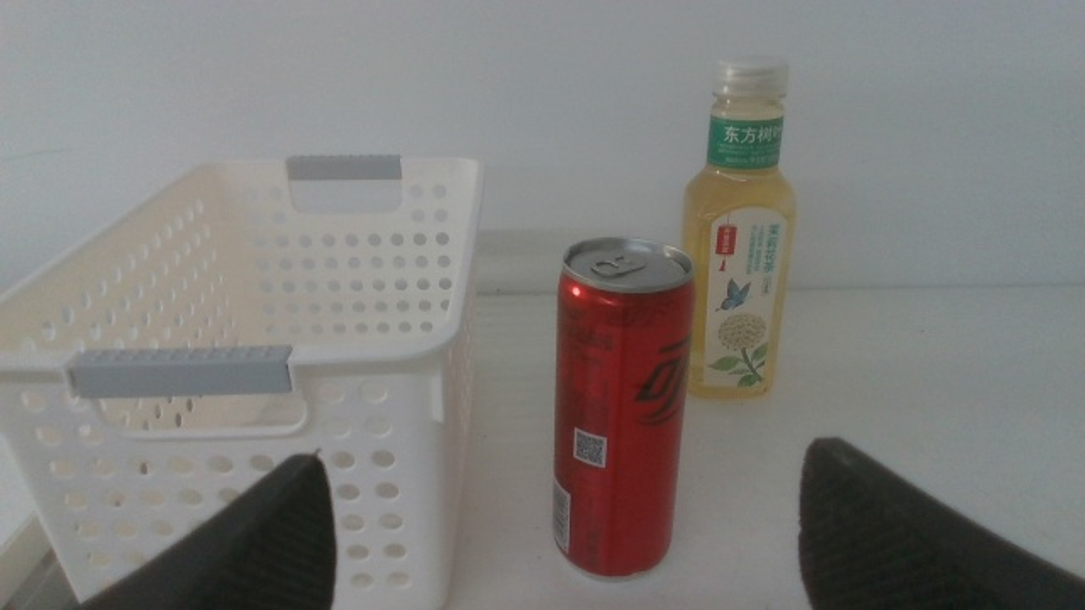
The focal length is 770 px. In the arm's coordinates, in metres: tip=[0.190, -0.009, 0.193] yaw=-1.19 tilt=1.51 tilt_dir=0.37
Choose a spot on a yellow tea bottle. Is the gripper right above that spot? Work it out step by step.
Yellow tea bottle: at (743, 238)
Spot straight below the gripper: below the picture
Offset right in the picture ≈ 0.112 m
Offset up in the picture ≈ 0.309 m
Picture right, in the arm's axes = (cos(yaw), sin(yaw)) = (cos(-1.19), sin(-1.19)) = (0.372, -0.928)
Picture up, in the arm's axes = (-sin(yaw), cos(yaw)) = (0.928, 0.372)
Move = offset right · picture right + offset up · picture up = 0.112 · (0.372, -0.928) + 0.309 · (0.928, 0.372) = (0.328, 0.011) m
Goal = tip + move = (0.190, -0.009) + (0.328, 0.011) = (0.518, 0.002) m
Length of the move = √(0.328² + 0.011²) = 0.328 m
Lined up (within 0.02 m)? 0.328 ≥ 0.02, so no
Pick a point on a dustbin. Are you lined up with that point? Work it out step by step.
Dustbin: at (382, 290)
Spot straight below the gripper: below the picture
Offset right in the picture ≈ -0.110 m
Offset up in the picture ≈ 0.388 m
Picture right, in the arm's axes = (cos(yaw), sin(yaw)) = (cos(-1.19), sin(-1.19)) = (0.372, -0.928)
Picture up, in the arm's axes = (-sin(yaw), cos(yaw)) = (0.928, 0.372)
Move = offset right · picture right + offset up · picture up = -0.110 · (0.372, -0.928) + 0.388 · (0.928, 0.372) = (0.319, 0.246) m
Goal = tip + move = (0.190, -0.009) + (0.319, 0.246) = (0.509, 0.237) m
Length of the move = √(0.319² + 0.246²) = 0.403 m
Lined up (within 0.02 m)? 0.403 ≥ 0.02, so no
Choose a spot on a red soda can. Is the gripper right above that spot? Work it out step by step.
Red soda can: at (619, 407)
Spot straight below the gripper: below the picture
Offset right in the picture ≈ 0.027 m
Offset up in the picture ≈ 0.162 m
Picture right, in the arm's axes = (cos(yaw), sin(yaw)) = (cos(-1.19), sin(-1.19)) = (0.372, -0.928)
Picture up, in the arm's axes = (-sin(yaw), cos(yaw)) = (0.928, 0.372)
Move = offset right · picture right + offset up · picture up = 0.027 · (0.372, -0.928) + 0.162 · (0.928, 0.372) = (0.160, 0.035) m
Goal = tip + move = (0.190, -0.009) + (0.160, 0.035) = (0.350, 0.026) m
Length of the move = √(0.160² + 0.035²) = 0.164 m
Lined up (within 0.02 m)? 0.164 ≥ 0.02, so no
